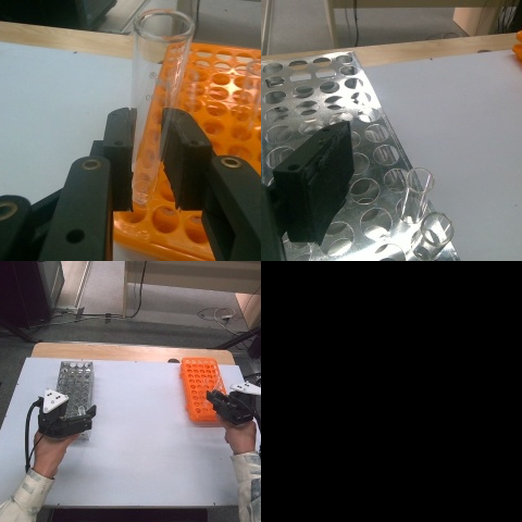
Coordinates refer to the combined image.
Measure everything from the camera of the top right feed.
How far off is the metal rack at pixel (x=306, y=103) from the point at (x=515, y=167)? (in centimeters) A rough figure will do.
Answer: 23 cm
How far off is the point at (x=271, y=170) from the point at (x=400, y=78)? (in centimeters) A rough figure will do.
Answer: 25 cm
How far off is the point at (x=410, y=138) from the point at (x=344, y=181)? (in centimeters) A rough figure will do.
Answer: 21 cm
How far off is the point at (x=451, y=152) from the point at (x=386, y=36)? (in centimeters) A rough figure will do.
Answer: 178 cm
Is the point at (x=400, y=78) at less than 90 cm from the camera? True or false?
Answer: true
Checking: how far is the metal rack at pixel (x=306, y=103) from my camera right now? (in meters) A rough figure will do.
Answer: 0.22 m
